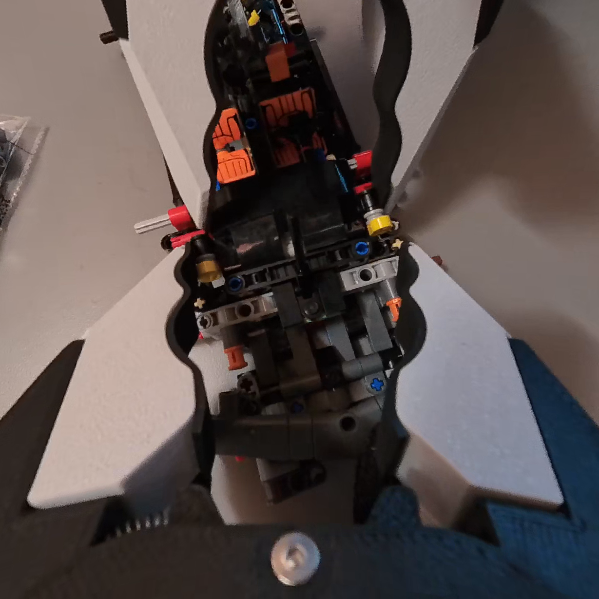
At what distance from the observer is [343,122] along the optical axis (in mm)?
169

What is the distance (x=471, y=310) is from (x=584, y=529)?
1.99 inches

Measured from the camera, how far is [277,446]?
0.433 ft

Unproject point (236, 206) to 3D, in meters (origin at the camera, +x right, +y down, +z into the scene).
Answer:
(-0.024, -0.036, 0.146)

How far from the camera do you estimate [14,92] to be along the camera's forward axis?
0.661 ft

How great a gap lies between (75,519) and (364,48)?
0.758ft

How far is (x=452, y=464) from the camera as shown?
0.07 meters

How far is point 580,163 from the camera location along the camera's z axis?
0.19 meters

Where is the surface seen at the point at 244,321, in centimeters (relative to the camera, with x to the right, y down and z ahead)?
(-2.1, 0.8, 14.8)

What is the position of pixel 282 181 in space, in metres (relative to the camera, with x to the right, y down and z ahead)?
(-0.006, -0.046, 0.148)

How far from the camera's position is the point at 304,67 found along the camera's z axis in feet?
0.54

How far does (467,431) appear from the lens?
70 mm

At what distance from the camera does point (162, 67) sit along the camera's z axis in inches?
3.80

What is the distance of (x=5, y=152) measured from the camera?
186 mm
